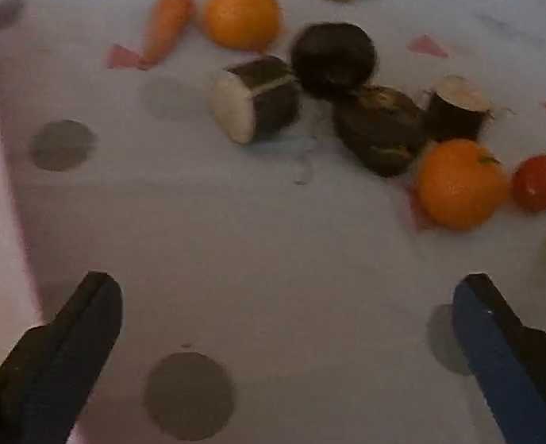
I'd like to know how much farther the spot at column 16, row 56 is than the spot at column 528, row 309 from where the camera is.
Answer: By about 3.2 cm.
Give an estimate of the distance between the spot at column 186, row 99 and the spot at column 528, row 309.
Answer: That's roughly 18.5 cm.
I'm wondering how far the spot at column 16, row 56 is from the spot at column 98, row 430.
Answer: Roughly 19.1 cm.
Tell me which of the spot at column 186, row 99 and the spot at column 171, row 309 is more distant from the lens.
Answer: I'd go with the spot at column 186, row 99.
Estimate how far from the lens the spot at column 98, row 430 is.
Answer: 14.4 cm.
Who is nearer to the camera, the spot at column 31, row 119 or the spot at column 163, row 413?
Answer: The closer one is the spot at column 163, row 413.
